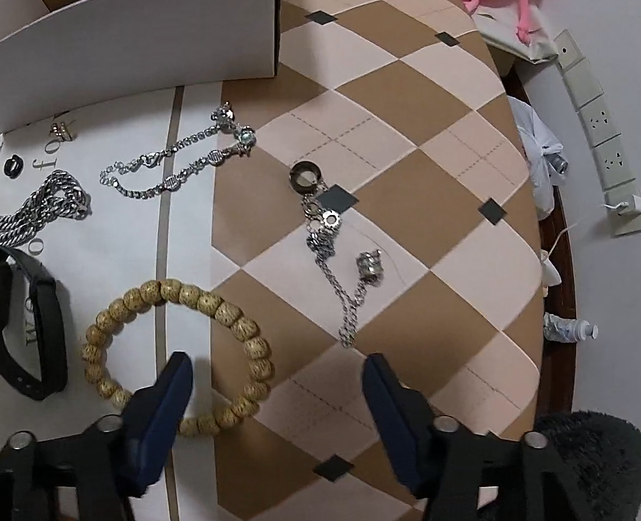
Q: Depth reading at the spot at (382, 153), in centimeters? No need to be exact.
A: Around 15 centimetres
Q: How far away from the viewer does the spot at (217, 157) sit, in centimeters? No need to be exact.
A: Around 14 centimetres
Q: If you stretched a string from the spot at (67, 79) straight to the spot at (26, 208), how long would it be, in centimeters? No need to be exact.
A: Around 7 centimetres
